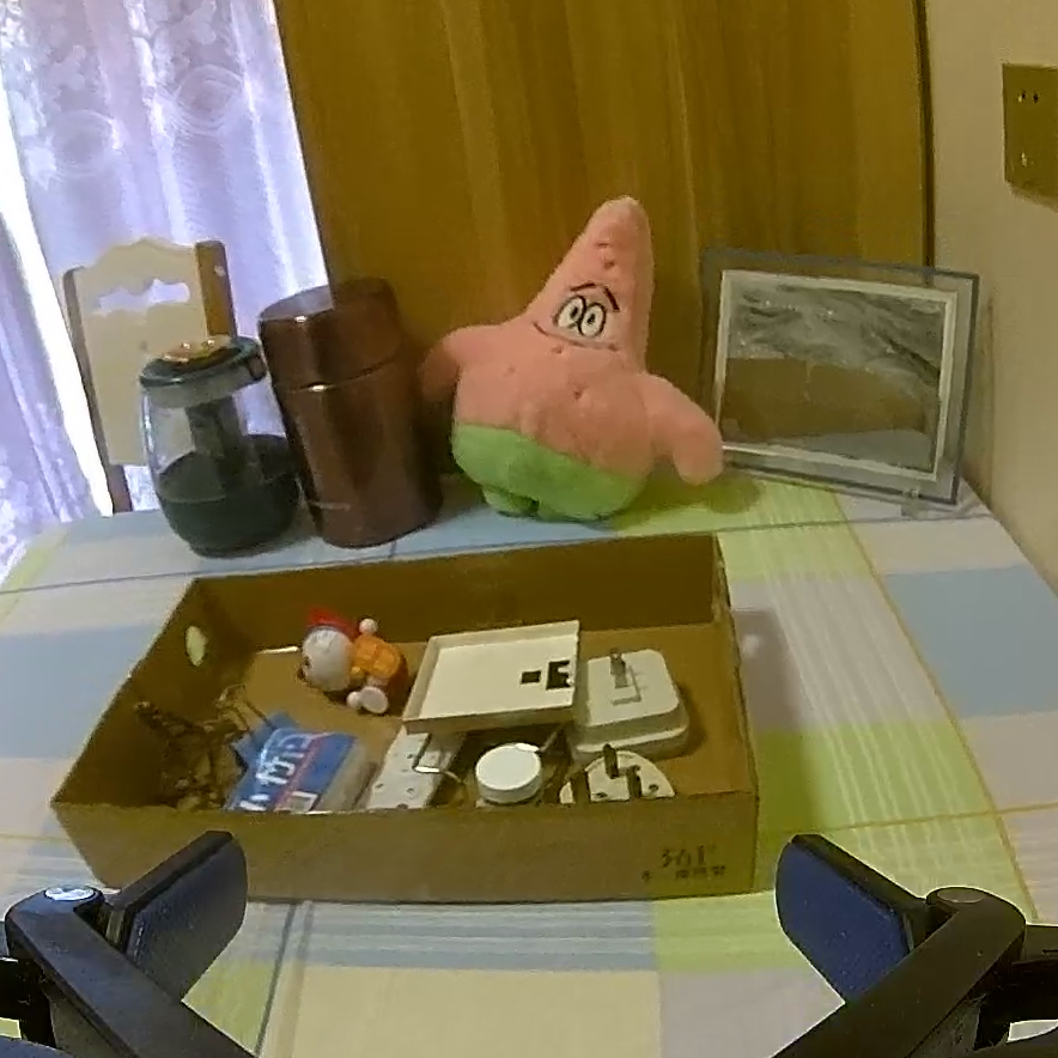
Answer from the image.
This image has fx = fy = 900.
Point to the blue pack. (298, 773)
How far off is the white plug adapter near (636, 700) from whoever took this picture, in cm? Seen from the camera, the white plug adapter near (636, 700) lies at a depth of 45.6 centimetres.
Point to a shallow cardboard box, then give the depth in cm. (393, 852), 38.1 centimetres
Locate a white round cap and estimate the distance from the camera (cm). (511, 768), 42.4 centimetres
